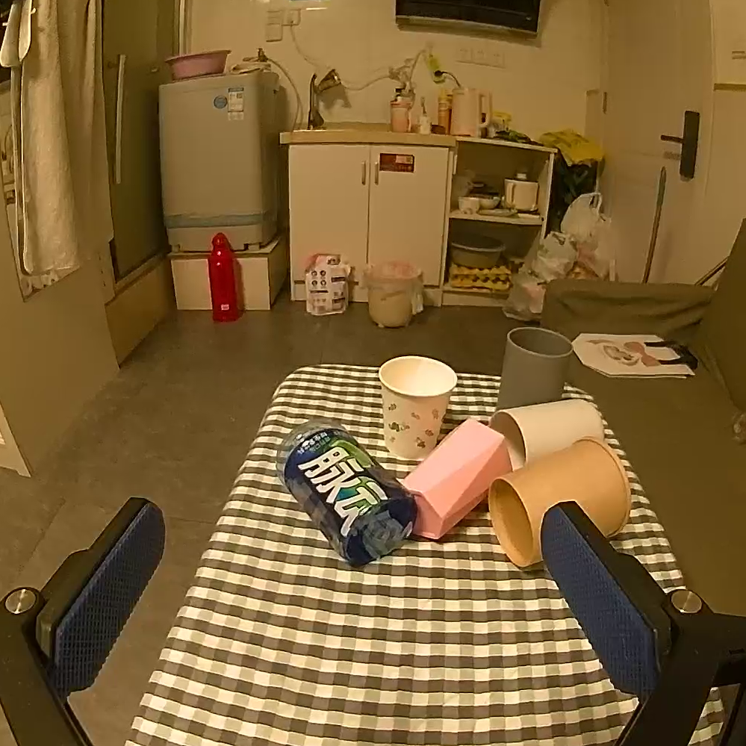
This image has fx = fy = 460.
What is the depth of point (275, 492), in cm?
39.2
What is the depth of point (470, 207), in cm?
199.7
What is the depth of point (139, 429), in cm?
126.9
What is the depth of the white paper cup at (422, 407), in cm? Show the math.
True size ≈ 5.8 cm
Opposite edges: (382, 407), (446, 407)
Apparent size = 446 - 382 = 64 px
Depth = focal length × true size / apparent size = 460 × 5.8 / 64 = 41.7 cm
